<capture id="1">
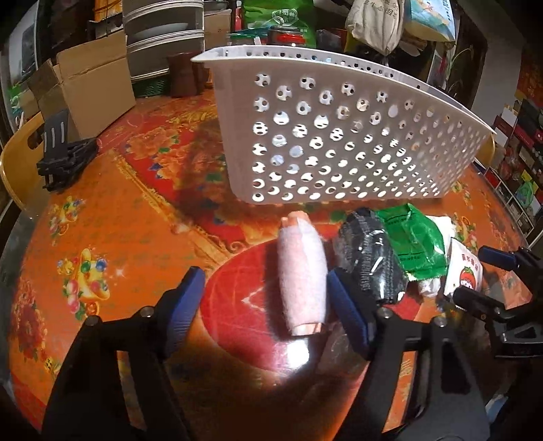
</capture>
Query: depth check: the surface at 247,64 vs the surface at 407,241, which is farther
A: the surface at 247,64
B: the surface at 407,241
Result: B
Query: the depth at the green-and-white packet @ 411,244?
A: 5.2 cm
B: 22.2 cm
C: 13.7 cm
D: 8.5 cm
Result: C
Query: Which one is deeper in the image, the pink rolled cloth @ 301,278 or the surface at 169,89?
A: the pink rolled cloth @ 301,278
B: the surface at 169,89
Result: B
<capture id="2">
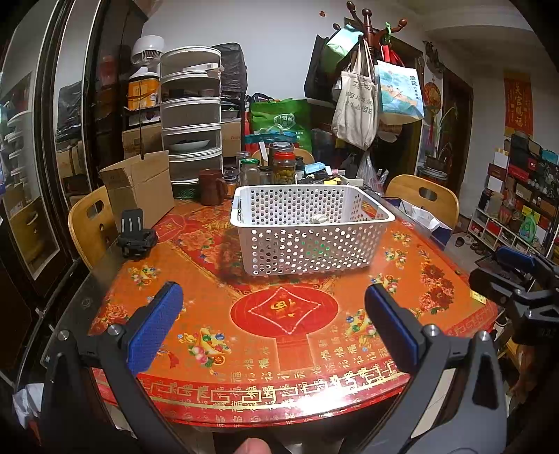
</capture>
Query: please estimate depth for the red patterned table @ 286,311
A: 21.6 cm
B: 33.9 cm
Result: B
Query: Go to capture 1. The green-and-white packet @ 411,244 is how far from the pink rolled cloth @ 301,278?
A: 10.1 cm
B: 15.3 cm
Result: A
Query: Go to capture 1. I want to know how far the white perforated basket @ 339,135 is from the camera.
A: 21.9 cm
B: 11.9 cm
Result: B
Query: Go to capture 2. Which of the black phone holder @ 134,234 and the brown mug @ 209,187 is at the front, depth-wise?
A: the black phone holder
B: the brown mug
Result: A
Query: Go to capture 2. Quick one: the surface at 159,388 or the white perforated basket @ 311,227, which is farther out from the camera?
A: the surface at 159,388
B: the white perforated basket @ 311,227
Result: B
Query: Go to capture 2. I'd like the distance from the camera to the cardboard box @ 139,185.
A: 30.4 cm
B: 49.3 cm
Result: B
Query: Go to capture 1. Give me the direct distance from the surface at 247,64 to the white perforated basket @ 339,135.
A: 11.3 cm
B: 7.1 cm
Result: B
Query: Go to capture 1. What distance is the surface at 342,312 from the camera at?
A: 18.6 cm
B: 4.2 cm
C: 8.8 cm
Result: C
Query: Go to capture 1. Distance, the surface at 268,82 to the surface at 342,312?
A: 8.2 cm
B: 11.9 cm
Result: B
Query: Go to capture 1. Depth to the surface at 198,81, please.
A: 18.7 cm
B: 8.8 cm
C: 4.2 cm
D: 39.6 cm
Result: D
